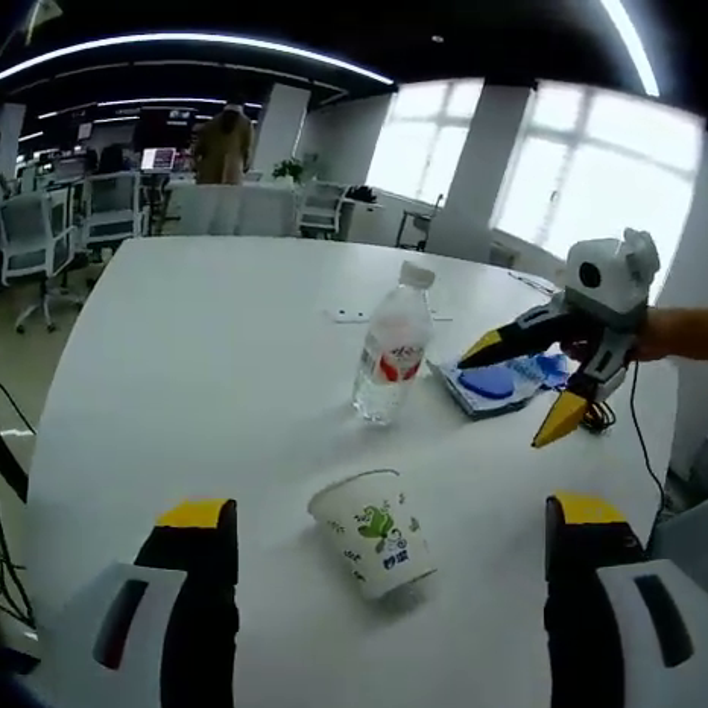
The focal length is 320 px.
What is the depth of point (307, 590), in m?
0.17
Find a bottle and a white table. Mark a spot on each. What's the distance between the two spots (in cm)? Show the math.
Bottle: at (392, 351), depth ≈ 29.6 cm
White table: at (201, 365), depth ≈ 34.0 cm
Gap in the image plane ≈ 23.3 cm
Depth gap = 34.0 − 29.6 = 4.4 cm
Straight-line distance = √(gap in the image plane² + depth gap²) = √(23.3² + 4.4²) = 23.7 cm
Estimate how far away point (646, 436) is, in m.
0.50
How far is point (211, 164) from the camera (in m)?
1.89
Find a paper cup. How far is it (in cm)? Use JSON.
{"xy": [374, 527], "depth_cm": 18.0}
